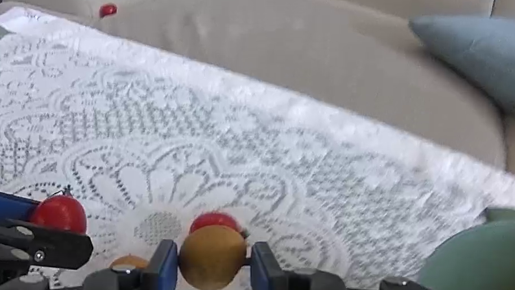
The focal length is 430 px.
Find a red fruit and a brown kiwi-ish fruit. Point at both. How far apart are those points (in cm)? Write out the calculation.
Red fruit: at (59, 213), depth ≈ 19.6 cm
Brown kiwi-ish fruit: at (213, 254), depth ≈ 13.8 cm
Gap in the image plane ≈ 7.5 cm
Depth gap = 19.6 - 13.8 = 5.8 cm
Distance = √(gap in the image plane² + depth gap²) = √(7.5² + 5.8²) = 9.5 cm
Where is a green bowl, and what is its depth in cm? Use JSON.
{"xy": [508, 269], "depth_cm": 19.5}
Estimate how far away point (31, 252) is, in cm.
15.3
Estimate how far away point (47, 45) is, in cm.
56.8
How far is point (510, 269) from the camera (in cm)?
19.4
